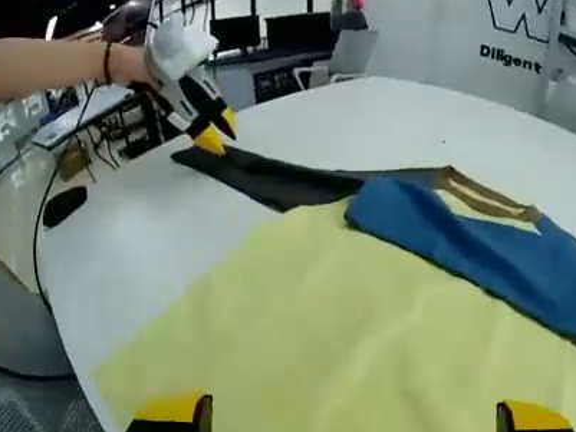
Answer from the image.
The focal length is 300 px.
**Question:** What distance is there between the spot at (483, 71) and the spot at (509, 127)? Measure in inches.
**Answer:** 78.6 in

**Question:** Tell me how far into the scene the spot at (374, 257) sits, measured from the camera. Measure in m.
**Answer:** 0.249 m

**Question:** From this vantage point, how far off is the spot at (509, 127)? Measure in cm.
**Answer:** 57.9 cm

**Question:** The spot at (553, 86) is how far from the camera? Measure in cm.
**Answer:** 118.7 cm

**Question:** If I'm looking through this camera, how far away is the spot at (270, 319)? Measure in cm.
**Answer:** 21.0 cm

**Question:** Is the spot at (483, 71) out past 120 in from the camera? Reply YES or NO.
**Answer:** NO

